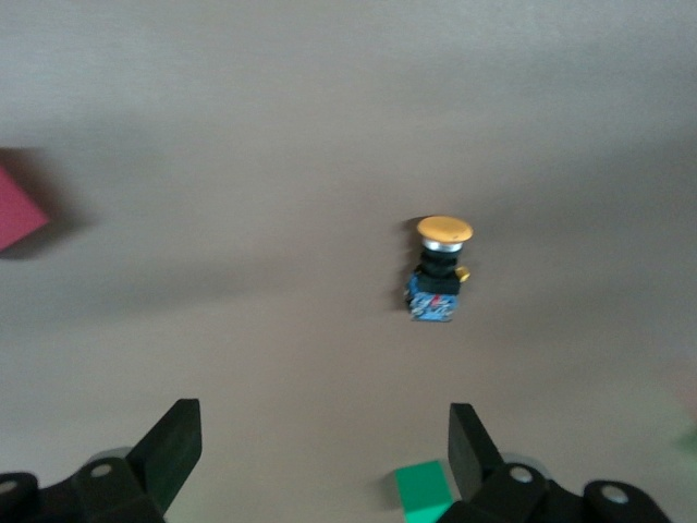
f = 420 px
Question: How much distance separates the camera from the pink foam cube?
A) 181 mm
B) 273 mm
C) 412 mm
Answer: B

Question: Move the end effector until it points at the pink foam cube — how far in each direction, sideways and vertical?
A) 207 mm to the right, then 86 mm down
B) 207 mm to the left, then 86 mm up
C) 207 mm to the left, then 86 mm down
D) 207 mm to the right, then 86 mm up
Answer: B

